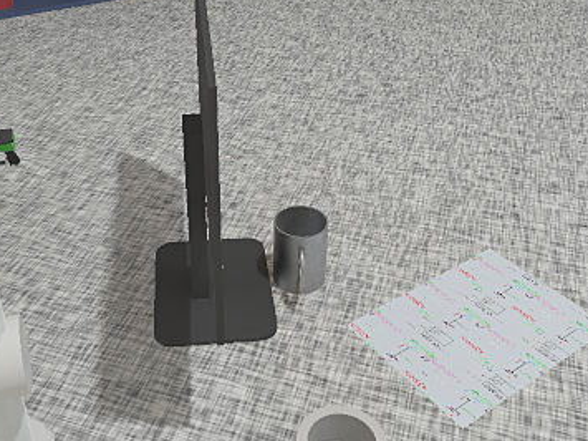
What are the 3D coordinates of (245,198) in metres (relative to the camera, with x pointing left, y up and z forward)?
(0.085, 0.039, 1.294)

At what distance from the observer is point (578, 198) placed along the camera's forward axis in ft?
4.348

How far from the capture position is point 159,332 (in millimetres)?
1013

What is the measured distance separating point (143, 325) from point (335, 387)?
0.278 meters

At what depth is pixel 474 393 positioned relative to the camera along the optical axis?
96.5cm

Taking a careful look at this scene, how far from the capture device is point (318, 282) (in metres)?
1.103

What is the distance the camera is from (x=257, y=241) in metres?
1.181

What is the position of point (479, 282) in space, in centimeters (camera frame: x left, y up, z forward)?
(-27.3, -9.1, 113.5)

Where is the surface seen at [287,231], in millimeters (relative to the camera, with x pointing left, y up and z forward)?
(11, -15, 1120)

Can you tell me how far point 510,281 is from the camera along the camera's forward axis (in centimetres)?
114.1

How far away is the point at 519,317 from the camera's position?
42.46 inches

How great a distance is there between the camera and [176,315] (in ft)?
3.412

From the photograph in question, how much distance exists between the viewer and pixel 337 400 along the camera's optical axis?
947 millimetres
